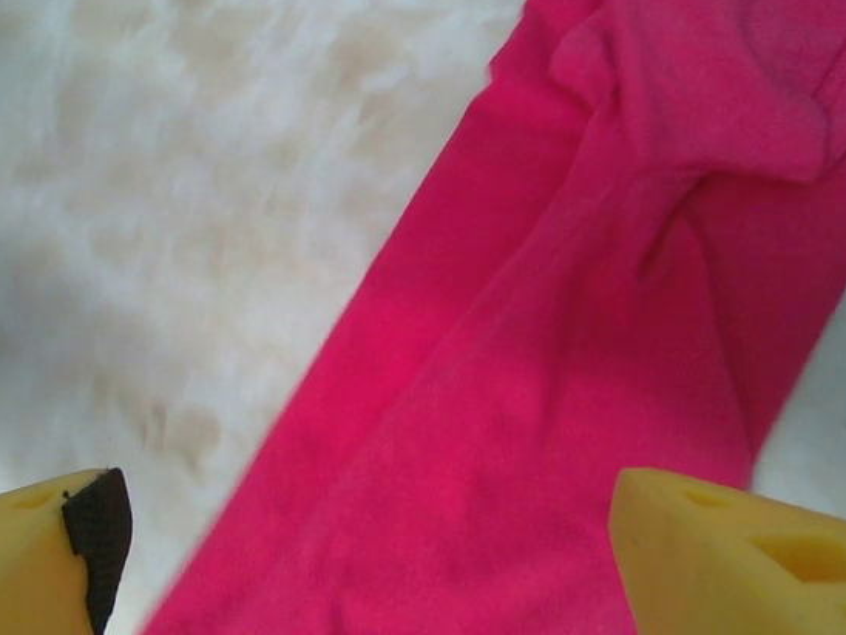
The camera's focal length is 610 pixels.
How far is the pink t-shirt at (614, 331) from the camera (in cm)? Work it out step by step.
True size ≈ 16.7 cm
Endpoints: (408, 208), (772, 426)
Size in the image = √((772 - 408)² + (426 - 208)²) = 424 px
Depth = focal length · true size / size in the image = 610 · 16.7 / 424 = 24.0 cm
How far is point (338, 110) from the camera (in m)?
0.32
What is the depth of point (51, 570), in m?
0.07
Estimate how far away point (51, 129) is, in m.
0.37
